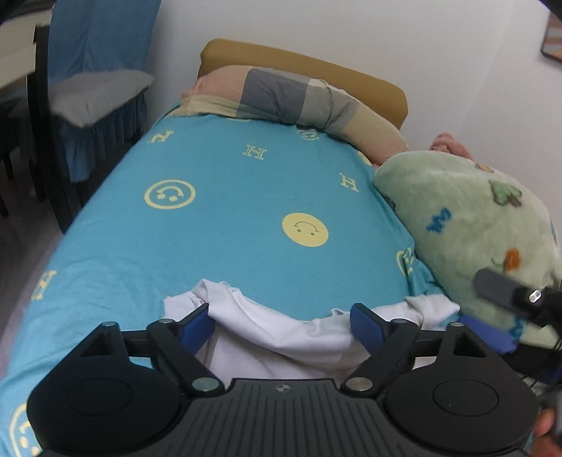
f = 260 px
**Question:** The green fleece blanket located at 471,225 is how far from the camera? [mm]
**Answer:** 369

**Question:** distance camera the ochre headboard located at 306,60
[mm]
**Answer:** 826

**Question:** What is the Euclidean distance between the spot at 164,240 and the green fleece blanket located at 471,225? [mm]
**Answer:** 478

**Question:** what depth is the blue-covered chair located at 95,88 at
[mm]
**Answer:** 542

